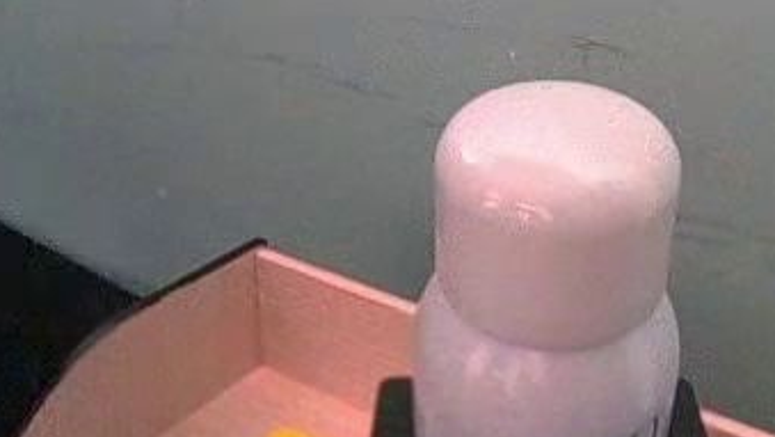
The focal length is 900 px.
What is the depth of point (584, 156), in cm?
11.4
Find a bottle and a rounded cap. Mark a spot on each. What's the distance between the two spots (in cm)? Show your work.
Bottle: at (547, 321), depth ≈ 11.8 cm
Rounded cap: at (556, 170), depth ≈ 11.3 cm
Difference across the image ≈ 2.0 cm
Depth difference = 11.8 - 11.3 = 0.5 cm
Total distance = √(difference across the image² + depth difference²) = √(2.0² + 0.5²) = 2.1 cm
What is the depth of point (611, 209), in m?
0.112
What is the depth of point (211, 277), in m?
0.336
